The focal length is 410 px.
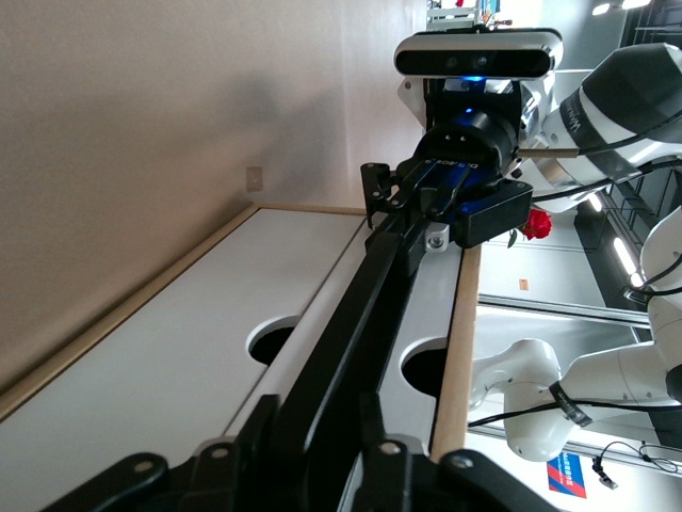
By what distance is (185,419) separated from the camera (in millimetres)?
177

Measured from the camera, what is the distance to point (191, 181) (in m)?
0.307

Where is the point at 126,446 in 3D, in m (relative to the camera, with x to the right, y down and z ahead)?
(-0.089, 0.076, 0.167)

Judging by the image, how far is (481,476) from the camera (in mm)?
102

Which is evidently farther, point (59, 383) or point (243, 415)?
point (59, 383)

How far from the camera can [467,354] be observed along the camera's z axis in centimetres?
19.3

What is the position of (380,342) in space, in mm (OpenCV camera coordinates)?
(18, 40, 199)

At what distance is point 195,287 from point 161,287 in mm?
23

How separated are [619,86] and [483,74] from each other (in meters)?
0.171

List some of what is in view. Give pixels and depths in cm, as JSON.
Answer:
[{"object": "bar", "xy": [362, 310], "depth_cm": 18.3}]

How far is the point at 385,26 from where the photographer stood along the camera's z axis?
0.804 m

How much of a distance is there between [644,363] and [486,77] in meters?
0.623

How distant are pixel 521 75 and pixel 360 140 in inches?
18.22

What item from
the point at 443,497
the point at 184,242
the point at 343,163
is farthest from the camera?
the point at 343,163

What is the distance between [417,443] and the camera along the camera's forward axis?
0.150 metres

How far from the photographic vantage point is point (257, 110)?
0.385 meters

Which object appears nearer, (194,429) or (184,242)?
(194,429)

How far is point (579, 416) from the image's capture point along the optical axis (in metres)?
0.753
